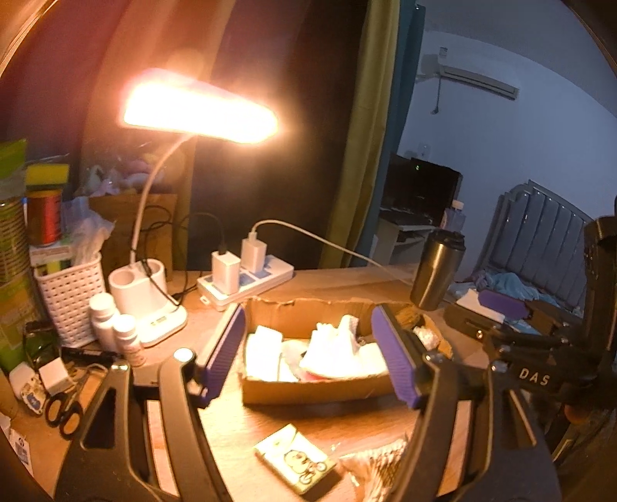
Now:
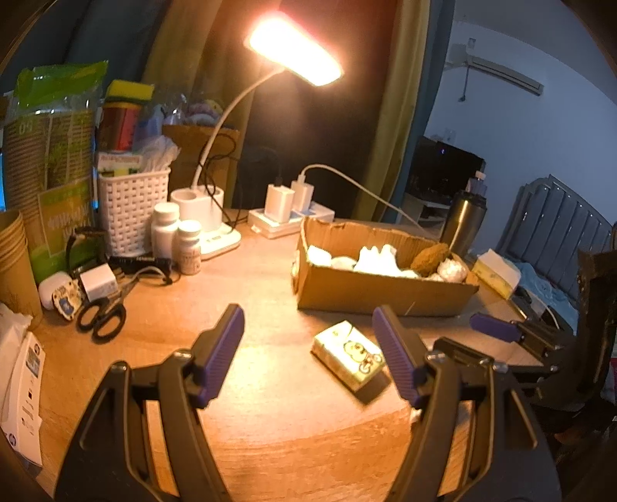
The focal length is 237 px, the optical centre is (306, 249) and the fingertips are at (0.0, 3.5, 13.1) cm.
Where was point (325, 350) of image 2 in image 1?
[265, 460]
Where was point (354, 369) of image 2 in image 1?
[294, 480]
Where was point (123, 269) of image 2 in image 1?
[75, 361]
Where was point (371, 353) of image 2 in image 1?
[314, 462]
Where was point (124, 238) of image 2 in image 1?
[71, 328]
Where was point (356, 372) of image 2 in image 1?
[296, 483]
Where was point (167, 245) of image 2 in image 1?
[109, 339]
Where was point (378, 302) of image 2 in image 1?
[329, 399]
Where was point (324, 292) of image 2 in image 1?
[266, 396]
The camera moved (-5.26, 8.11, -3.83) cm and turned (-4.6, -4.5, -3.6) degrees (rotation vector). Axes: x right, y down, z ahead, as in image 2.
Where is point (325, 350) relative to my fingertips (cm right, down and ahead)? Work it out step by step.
Match in image 1: (265, 460)
Lens distortion: too large to triangulate
Depth by eye ≈ 20.0 cm
Right of the camera ≈ 1.7 cm
Down from the camera ≈ 9.1 cm
Offset = (right, down, depth) - fingertips = (1.7, 9.1, 20.0) - (0.0, 3.5, 13.1) = (1.7, 5.6, 6.9) cm
Between the fingers? no
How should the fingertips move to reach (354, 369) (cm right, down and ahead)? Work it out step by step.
Match in image 1: (294, 480)
Lens distortion: too large to triangulate
Depth by eye ≈ 18.0 cm
Right of the camera ≈ 4.0 cm
Down from the camera ≈ 10.2 cm
Offset = (right, down, depth) - fingertips = (4.0, 10.2, 18.0) - (0.0, 3.5, 13.1) = (4.0, 6.7, 4.9) cm
Between the fingers? no
